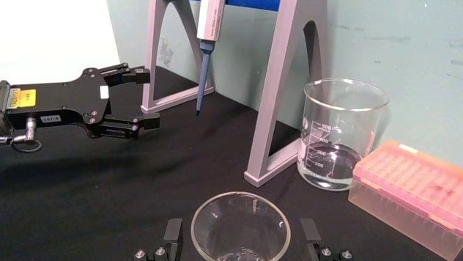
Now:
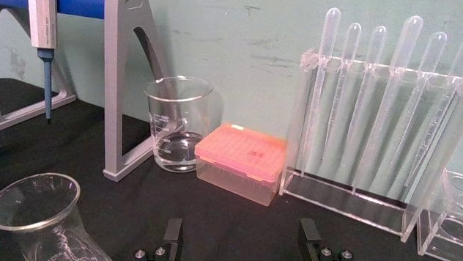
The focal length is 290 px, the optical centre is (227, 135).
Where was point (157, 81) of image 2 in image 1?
[315, 83]
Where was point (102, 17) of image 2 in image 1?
[274, 9]
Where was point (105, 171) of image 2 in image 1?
[246, 173]
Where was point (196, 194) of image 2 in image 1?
[349, 221]
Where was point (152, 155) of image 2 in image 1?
[293, 164]
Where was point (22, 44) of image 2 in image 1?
[173, 35]
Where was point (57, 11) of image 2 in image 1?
[225, 2]
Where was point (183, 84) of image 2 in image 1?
[344, 89]
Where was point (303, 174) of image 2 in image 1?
out of view
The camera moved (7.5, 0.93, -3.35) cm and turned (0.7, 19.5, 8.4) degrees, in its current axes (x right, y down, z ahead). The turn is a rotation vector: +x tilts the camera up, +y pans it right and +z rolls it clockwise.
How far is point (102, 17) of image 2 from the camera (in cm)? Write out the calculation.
In image 1: (274, 9)
Lens distortion: small
With the camera's turn undone = (274, 9) rotated by (-0.7, -19.5, -8.4) degrees = (156, 13)
Disparity in x = 156 − 102 = 54 px
Pixels from centre = 156 − 227 = -71 px
Depth = (focal length × move right − pixels from centre × move ahead) / disparity = (290 × 7.5 − (-71) × (-3.35)) / 54 = (2175 − 237.85) / 54 = 1937.15 / 54 = 35.9 cm
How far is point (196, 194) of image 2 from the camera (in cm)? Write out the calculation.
In image 1: (349, 221)
Lens distortion: small
With the camera's turn undone = (349, 221) rotated by (-0.7, -19.5, -8.4) degrees = (255, 207)
Disparity in x = 255 − 196 = 59 px
Pixels from centre = 255 − 227 = 28 px
Depth = (focal length × move right − pixels from centre × move ahead) / disparity = (290 × 7.5 − 28 × (-3.35)) / 59 = (2175 − (-93.8)) / 59 = 2268.8 / 59 = 38.5 cm
